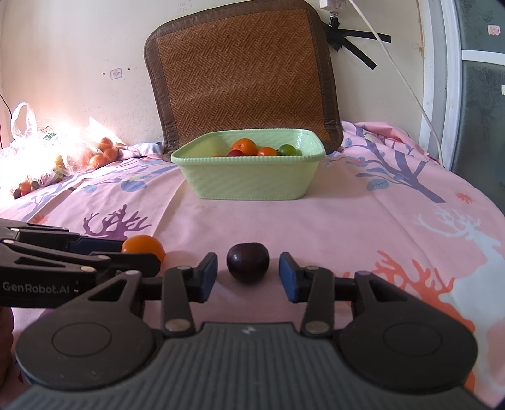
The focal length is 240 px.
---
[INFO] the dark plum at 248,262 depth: 14.9 centimetres
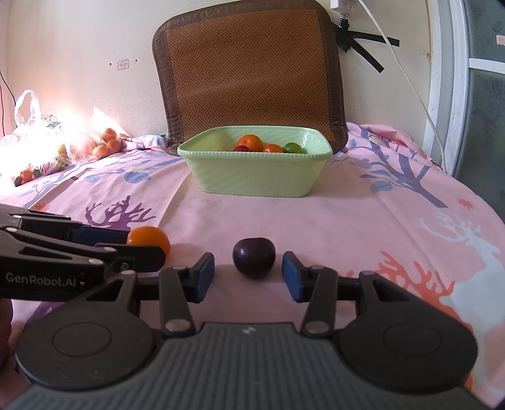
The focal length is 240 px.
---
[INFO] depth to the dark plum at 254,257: 14.9 centimetres
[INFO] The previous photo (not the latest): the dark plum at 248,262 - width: 2.9 centimetres
